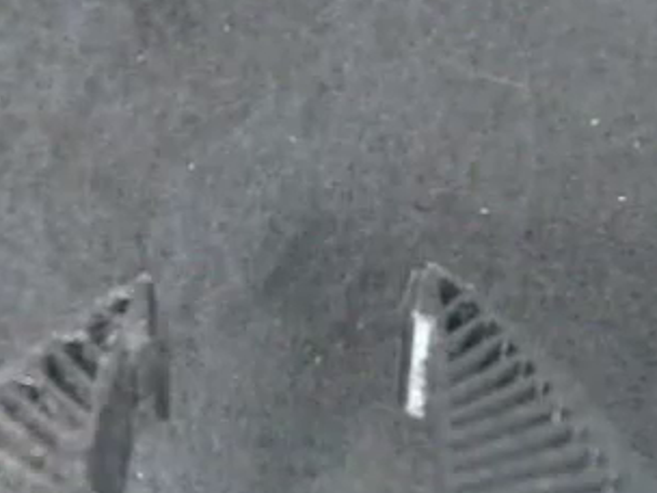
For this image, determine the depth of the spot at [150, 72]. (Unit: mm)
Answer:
144
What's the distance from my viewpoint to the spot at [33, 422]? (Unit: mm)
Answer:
96
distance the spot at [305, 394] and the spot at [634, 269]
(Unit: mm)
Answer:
52
